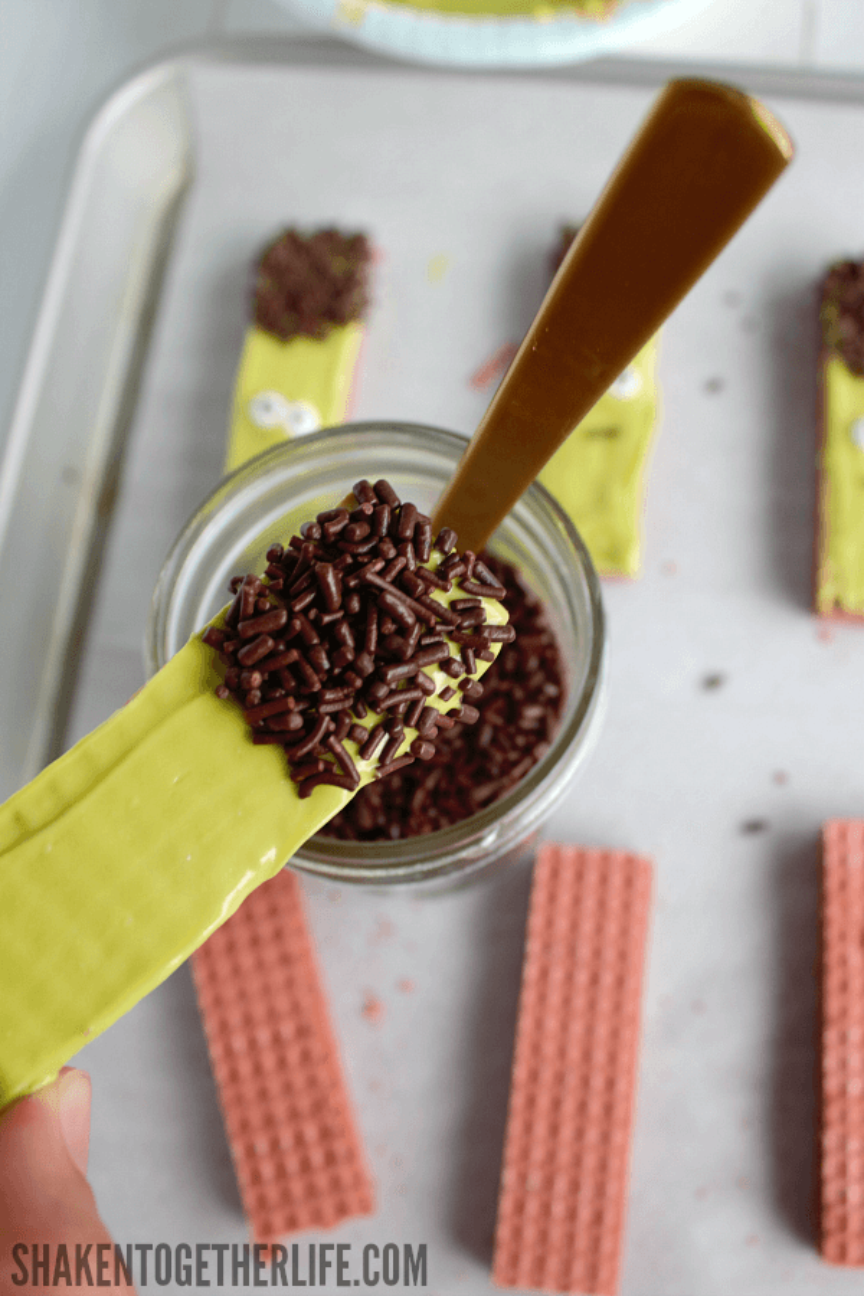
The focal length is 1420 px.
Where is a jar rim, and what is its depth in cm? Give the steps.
Location: (539, 775)
Edges: (280, 447), (522, 835)
Span in the image = sqrt((522 - 280)^2 + (835 - 447)^2) = 457 px
True span: about 7.6 cm
Depth = focal length * true span / span in the image = 1420 * 7.6 / 457 = 23.6 cm
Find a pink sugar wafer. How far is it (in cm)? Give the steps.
Location: (278, 1069)
Edges: (249, 896), (310, 1227)
Span in the image = sqrt((310 - 249)^2 + (1227 - 896)^2) = 337 px
True span: about 6.8 cm
Depth = focal length * true span / span in the image = 1420 * 6.8 / 337 = 28.7 cm
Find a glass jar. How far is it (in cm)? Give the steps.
Location: (422, 484)
Edges: (258, 458), (556, 804)
Span in the image = sqrt((556 - 258)^2 + (804 - 458)^2) = 457 px
True span: about 8.1 cm
Depth = focal length * true span / span in the image = 1420 * 8.1 / 457 = 25.2 cm
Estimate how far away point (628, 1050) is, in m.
0.284
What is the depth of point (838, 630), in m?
0.308
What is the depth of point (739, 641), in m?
0.309
